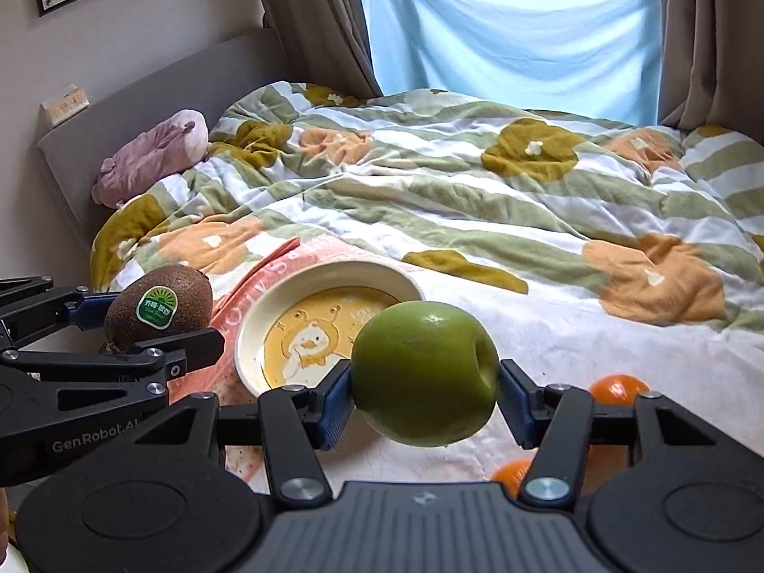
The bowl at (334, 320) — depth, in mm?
Looks like 435 mm.
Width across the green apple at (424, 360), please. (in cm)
Something like 4.5 cm.
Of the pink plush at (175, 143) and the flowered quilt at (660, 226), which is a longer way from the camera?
That's the pink plush.
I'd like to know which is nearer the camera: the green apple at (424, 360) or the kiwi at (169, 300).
It looks like the green apple is nearer.
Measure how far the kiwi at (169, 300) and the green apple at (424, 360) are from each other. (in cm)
Roughly 12.2 cm in a straight line.
